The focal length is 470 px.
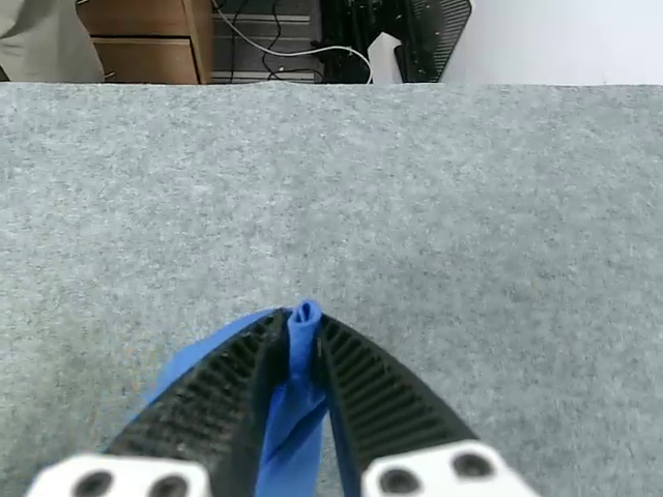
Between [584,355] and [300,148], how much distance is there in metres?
0.261

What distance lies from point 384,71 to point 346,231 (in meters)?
0.766

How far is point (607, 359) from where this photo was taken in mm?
334

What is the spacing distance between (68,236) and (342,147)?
21.7 cm

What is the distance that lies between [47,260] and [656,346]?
1.442ft

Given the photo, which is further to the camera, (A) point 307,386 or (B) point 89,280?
(B) point 89,280

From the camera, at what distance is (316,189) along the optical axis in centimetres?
37.0

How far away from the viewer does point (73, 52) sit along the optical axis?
75.0cm

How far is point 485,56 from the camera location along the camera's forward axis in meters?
0.780

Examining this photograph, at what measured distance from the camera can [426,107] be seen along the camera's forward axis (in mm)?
410

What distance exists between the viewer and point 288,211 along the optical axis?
1.185ft

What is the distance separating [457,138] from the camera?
40.0cm

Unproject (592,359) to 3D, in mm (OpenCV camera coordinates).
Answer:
(188, 82, 334)

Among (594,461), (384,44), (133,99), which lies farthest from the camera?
(384,44)

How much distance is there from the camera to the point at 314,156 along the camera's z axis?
1.252 ft

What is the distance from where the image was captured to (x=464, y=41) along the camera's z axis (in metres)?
0.840

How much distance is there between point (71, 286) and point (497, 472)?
1.061ft

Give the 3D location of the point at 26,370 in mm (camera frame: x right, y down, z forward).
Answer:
(-194, 82, 305)

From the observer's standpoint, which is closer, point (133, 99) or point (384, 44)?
point (133, 99)

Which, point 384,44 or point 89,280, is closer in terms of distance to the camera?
point 89,280

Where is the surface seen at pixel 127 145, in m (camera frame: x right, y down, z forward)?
(-0.156, -0.077, 0.372)

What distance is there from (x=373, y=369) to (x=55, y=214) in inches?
12.56

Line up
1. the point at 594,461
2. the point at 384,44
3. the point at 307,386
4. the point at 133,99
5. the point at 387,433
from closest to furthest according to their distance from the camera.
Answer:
the point at 387,433, the point at 307,386, the point at 594,461, the point at 133,99, the point at 384,44
